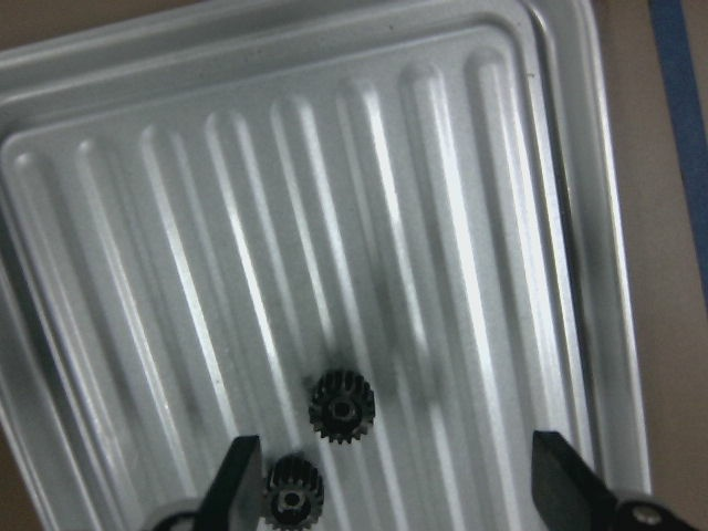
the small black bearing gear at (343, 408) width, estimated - 2.1 centimeters
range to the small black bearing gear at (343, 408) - 16.8 centimeters
